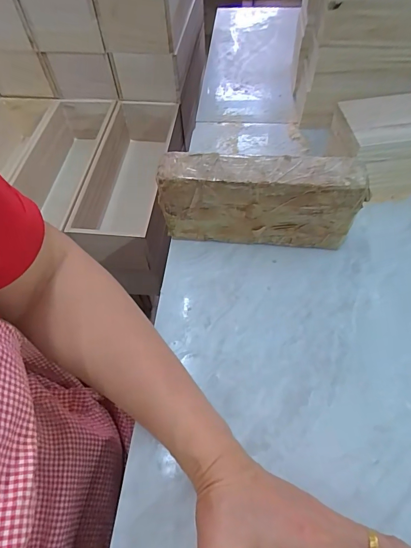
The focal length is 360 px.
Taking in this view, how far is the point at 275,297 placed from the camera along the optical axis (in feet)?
1.307

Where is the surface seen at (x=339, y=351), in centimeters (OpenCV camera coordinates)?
(13.4, 7.7, 35.8)

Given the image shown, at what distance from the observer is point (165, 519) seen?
291 mm

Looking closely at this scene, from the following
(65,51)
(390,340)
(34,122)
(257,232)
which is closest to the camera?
(390,340)

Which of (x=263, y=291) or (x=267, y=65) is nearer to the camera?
(x=263, y=291)

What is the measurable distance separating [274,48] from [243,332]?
610mm

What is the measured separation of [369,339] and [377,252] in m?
0.119

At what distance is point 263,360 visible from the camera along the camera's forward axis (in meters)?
0.357

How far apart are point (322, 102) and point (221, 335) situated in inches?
14.87

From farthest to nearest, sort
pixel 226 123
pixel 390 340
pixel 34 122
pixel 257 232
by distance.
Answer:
pixel 34 122 → pixel 226 123 → pixel 257 232 → pixel 390 340

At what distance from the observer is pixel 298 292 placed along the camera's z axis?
399 mm

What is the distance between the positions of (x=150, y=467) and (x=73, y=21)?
682mm

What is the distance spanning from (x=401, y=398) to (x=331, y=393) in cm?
6.3

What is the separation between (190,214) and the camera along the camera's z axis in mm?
401

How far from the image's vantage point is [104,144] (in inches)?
26.63

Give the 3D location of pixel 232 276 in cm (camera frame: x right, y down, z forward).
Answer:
(3.2, 0.3, 41.5)

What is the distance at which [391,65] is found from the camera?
0.463m

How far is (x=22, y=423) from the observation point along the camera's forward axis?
0.689ft

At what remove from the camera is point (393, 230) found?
1.464 feet

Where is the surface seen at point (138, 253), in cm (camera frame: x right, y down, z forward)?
(-11.1, -3.3, 59.0)

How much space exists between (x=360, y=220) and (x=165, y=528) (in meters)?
0.394

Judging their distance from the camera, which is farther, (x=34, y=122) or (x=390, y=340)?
(x=34, y=122)

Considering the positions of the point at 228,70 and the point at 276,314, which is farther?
the point at 228,70
